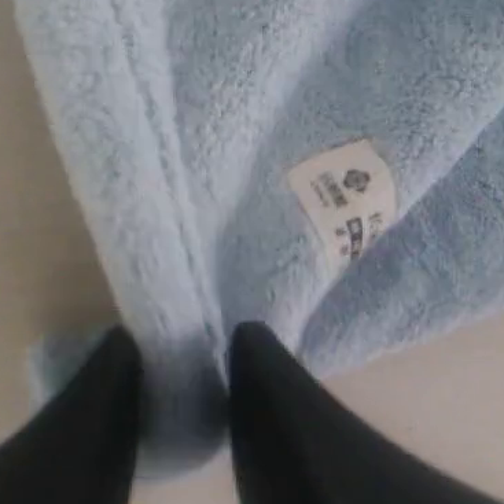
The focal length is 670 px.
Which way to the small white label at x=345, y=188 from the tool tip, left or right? Right
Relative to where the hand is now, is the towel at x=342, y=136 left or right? Right
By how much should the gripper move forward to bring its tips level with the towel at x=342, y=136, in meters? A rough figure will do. 0.06 m
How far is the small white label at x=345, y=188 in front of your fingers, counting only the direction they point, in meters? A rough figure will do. 0.05 m
